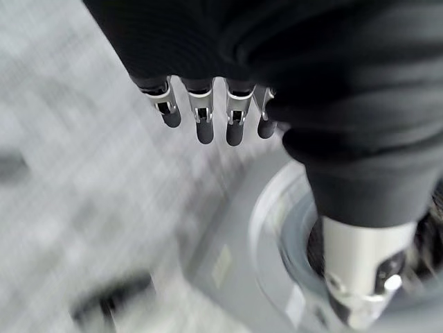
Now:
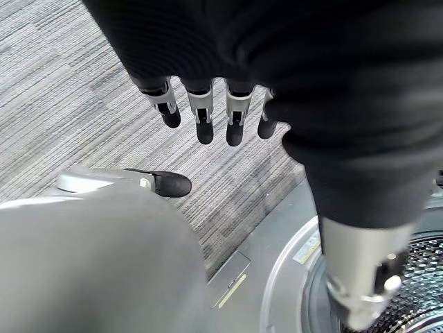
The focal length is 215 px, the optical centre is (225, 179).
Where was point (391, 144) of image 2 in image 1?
on the gripper
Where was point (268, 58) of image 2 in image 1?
on the gripper
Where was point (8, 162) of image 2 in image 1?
out of view
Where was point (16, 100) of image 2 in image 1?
out of view
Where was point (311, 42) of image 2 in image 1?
on the gripper
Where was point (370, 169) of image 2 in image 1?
on the gripper
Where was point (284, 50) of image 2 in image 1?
on the gripper
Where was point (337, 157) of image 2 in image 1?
on the gripper
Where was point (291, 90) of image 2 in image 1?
on the gripper
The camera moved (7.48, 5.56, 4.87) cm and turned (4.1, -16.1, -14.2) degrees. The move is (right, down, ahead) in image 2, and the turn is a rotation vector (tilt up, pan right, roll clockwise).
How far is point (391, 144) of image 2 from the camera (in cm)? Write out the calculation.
Same point in image 1: it moves with the camera, so can't triangulate
Depth ≈ 5.4 cm
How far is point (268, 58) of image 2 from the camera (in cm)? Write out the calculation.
Same point in image 1: it moves with the camera, so can't triangulate
Depth ≈ 5.8 cm
